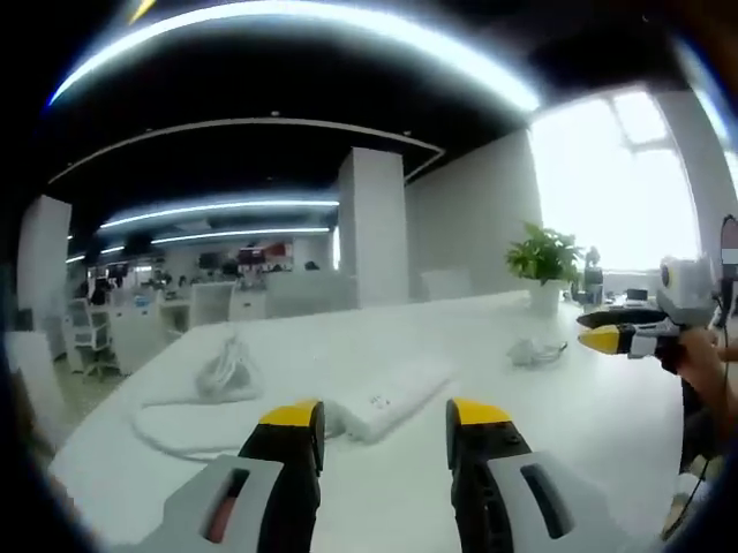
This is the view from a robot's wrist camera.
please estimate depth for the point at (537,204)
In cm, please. 189.8 cm
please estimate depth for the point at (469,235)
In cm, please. 277.7 cm
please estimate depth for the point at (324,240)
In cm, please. 433.2 cm
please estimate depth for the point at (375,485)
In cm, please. 12.9 cm
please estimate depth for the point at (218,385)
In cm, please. 25.3 cm
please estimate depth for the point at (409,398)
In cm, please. 25.2 cm
